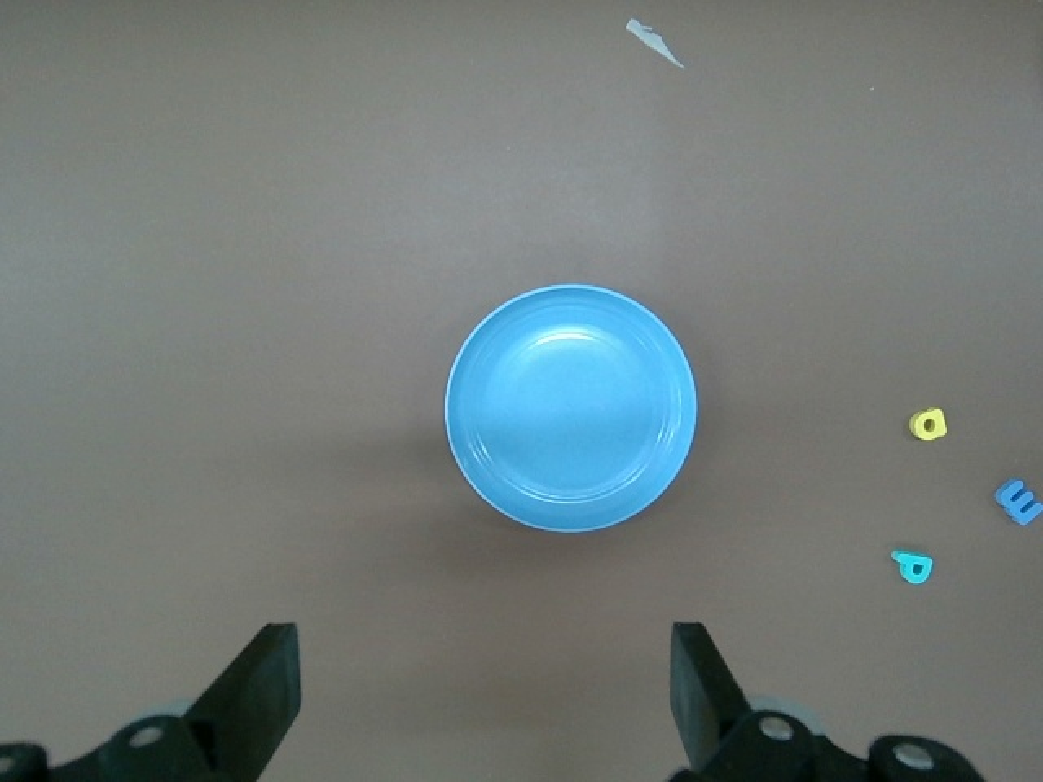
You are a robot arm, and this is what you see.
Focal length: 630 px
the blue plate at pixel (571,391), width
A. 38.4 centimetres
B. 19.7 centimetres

B

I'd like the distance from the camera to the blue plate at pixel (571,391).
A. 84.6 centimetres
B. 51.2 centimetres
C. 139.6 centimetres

B

